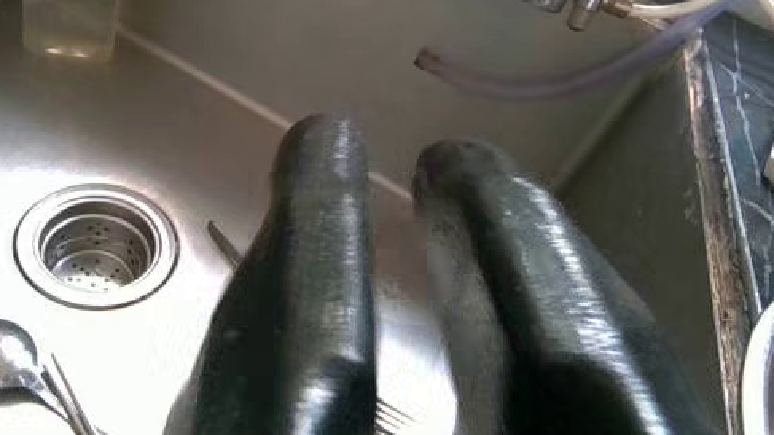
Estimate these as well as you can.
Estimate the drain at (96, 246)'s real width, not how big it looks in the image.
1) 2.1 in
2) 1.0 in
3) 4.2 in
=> 3
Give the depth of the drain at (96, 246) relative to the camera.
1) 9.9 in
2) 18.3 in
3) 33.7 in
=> 2
